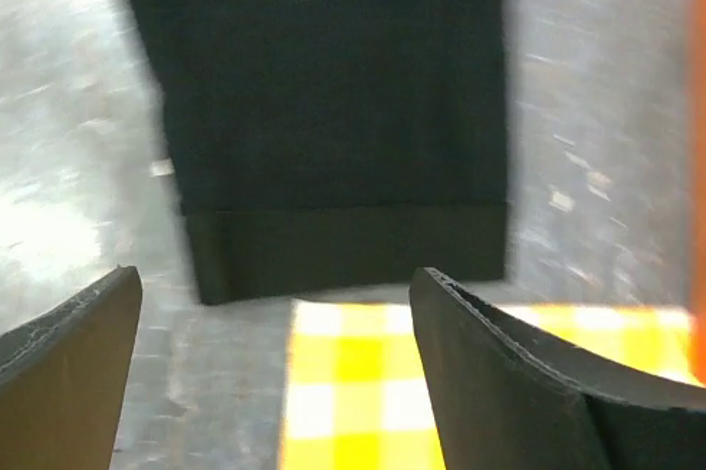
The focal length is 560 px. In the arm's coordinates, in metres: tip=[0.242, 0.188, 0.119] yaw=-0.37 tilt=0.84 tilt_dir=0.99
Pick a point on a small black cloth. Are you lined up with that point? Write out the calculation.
Small black cloth: at (318, 5)
Going straight down, the gripper lands at: (223, 245)
Offset right in the image ≈ 0.043 m
Offset up in the image ≈ 0.109 m
Image right, in the arm's axes = (cos(yaw), sin(yaw)) = (cos(-0.37), sin(-0.37)) = (0.932, -0.362)
Image up, in the arm's axes = (-sin(yaw), cos(yaw)) = (0.362, 0.932)
Move = offset right * image right + offset up * image up = 0.043 * (0.932, -0.362) + 0.109 * (0.362, 0.932) = (0.080, 0.086) m
Goal = tip + move = (0.242, 0.188) + (0.080, 0.086) = (0.322, 0.274) m
Length of the move = sqrt(0.080^2 + 0.086^2) = 0.117 m
Lined up (within 0.02 m)? 0.117 >= 0.02, so no
